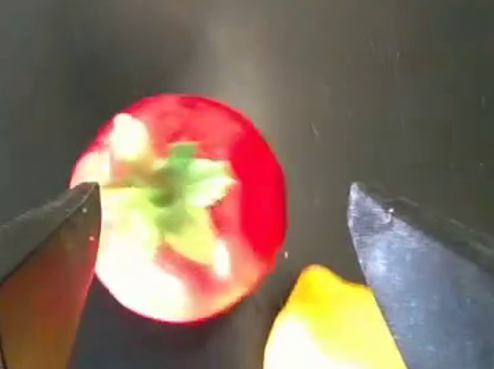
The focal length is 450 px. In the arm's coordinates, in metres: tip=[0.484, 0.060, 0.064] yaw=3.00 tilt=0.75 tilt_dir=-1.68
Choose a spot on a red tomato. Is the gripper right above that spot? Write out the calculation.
Red tomato: at (180, 207)
Going straight down, the gripper lands at: (230, 211)
Gap right in the image ≈ -0.013 m
Gap up in the image ≈ 0.000 m
Image right, in the arm's axes = (cos(yaw), sin(yaw)) = (cos(3.00), sin(3.00)) = (-0.990, 0.141)
Image up, in the arm's axes = (-sin(yaw), cos(yaw)) = (-0.141, -0.990)
Move = gap right * image right + gap up * image up = -0.013 * (-0.990, 0.141) + 0.000 * (-0.141, -0.990) = (0.013, -0.002) m
Goal = tip + move = (0.484, 0.060) + (0.013, -0.002) = (0.497, 0.058) m
Length of the move = sqrt(0.013^2 + (-0.002)^2) = 0.013 m
Lined up (within 0.02 m)? 0.013 < 0.02, so yes
